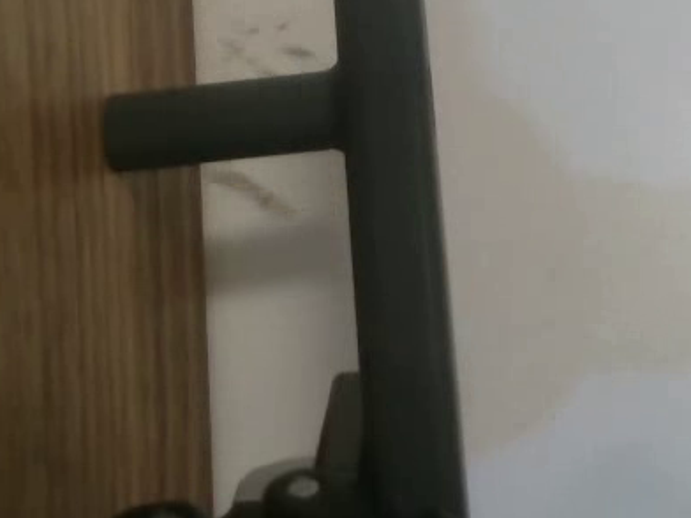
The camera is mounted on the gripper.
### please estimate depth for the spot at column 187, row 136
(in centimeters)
Approx. 17.9 centimeters.

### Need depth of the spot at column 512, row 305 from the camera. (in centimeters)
Approx. 23.6 centimeters.

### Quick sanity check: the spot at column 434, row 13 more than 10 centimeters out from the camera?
Yes.

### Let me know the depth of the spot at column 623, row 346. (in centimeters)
Approx. 23.0 centimeters.

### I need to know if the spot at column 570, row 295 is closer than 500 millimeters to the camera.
Yes.

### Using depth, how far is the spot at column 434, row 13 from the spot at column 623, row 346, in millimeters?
Approx. 89 millimeters.

